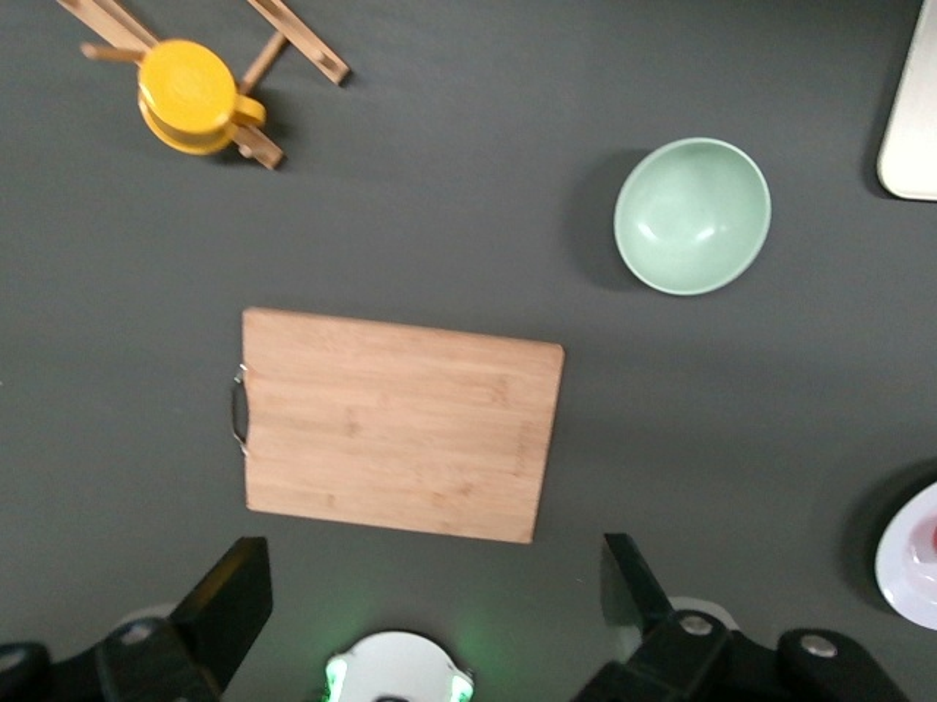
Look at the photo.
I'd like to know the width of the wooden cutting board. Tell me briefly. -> Approximately 12.8 inches.
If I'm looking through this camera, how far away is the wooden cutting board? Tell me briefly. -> About 24.1 inches from the camera.
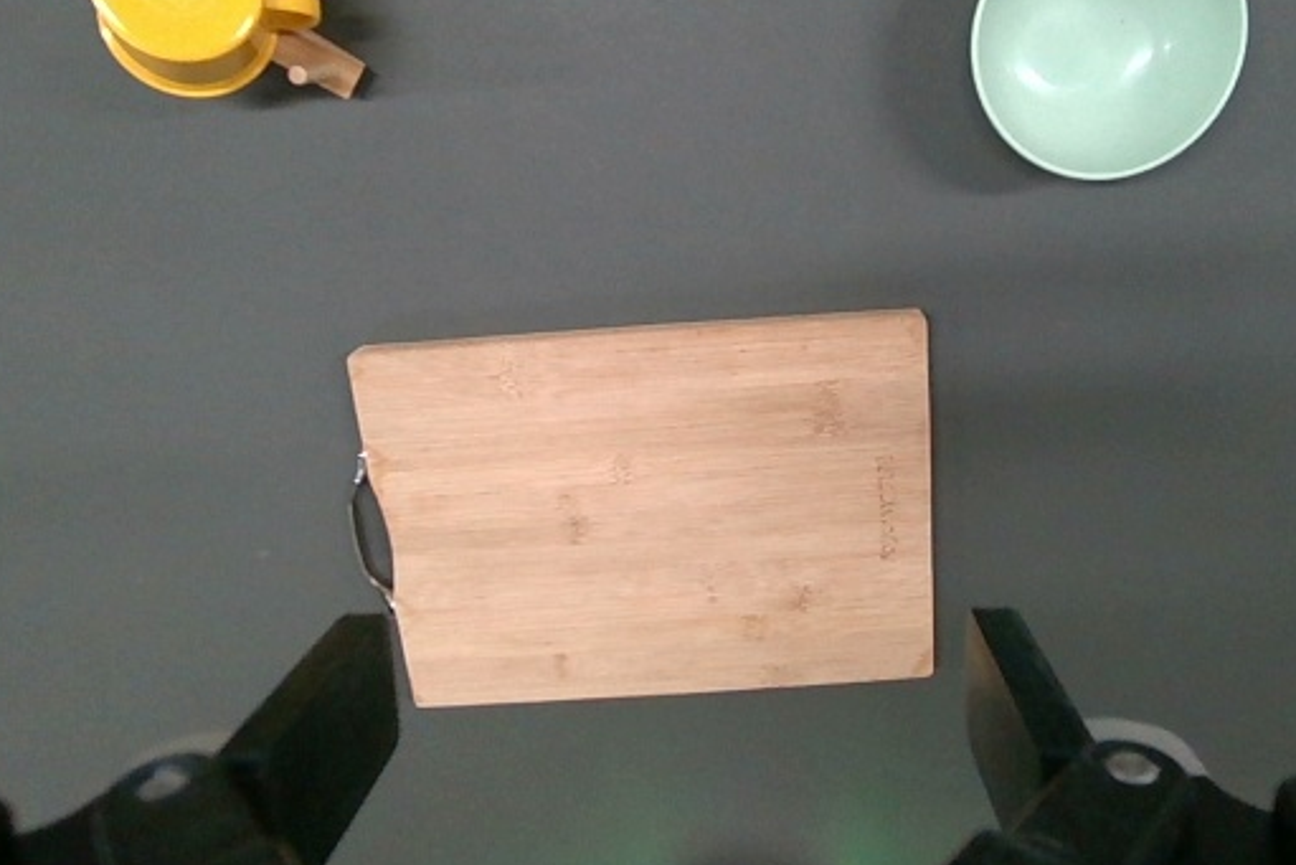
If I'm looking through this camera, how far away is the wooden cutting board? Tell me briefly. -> About 23.0 inches from the camera.
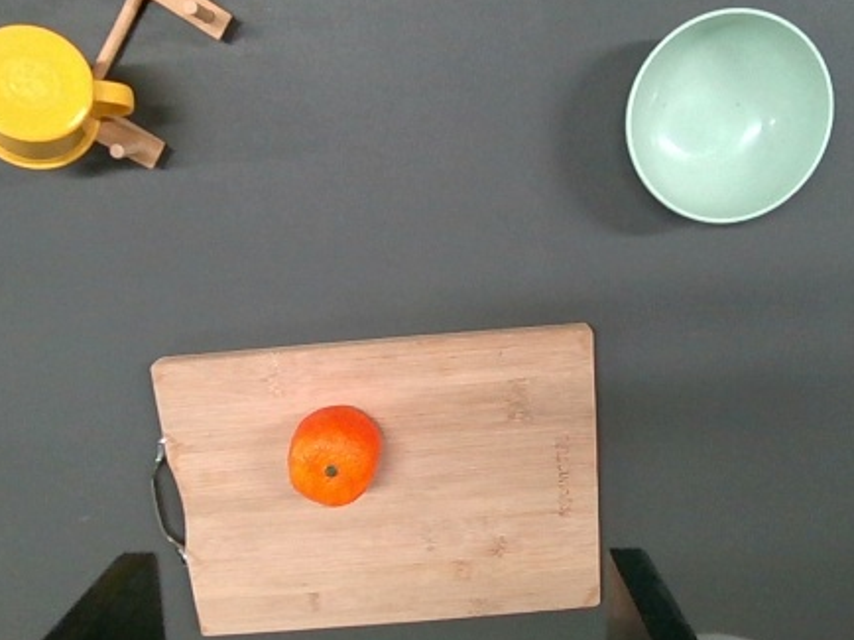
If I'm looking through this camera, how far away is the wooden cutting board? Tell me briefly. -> About 23.7 inches from the camera.
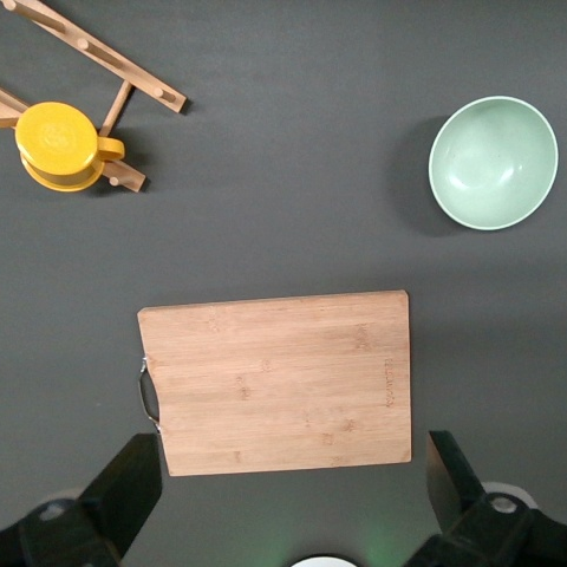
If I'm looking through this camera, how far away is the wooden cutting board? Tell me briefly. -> About 22.9 inches from the camera.
